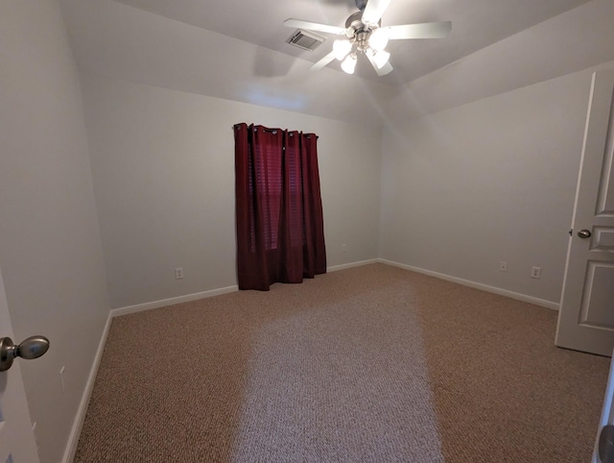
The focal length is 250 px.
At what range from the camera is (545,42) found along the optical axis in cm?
216

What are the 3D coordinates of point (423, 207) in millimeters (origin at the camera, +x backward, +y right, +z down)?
(-3746, 1771, -357)

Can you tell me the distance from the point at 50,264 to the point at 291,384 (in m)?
1.43

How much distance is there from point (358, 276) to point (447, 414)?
2423mm

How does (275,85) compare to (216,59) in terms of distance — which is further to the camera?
(275,85)

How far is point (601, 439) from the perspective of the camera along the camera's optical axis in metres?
0.45

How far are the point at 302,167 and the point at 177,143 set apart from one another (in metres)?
1.55

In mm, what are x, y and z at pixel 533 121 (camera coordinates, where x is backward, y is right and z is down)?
(-2625, 2416, -1170)

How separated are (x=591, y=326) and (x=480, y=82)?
8.34ft

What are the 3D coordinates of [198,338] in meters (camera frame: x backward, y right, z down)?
(-2.11, -0.93, 0.92)

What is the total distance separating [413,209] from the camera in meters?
3.90

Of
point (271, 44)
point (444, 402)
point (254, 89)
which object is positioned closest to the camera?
point (444, 402)

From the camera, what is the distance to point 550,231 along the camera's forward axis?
8.55 feet

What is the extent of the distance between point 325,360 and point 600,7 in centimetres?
327

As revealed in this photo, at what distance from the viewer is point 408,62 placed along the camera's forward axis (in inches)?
104

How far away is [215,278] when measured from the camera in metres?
3.04

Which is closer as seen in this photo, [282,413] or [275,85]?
[282,413]

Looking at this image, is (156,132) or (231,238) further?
(231,238)

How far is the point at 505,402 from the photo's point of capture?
56.4 inches

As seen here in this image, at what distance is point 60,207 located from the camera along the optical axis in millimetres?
1325

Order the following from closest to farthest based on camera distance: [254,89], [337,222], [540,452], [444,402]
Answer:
[540,452], [444,402], [254,89], [337,222]

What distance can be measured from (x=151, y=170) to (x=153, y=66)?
3.16 feet

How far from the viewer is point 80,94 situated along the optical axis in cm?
215
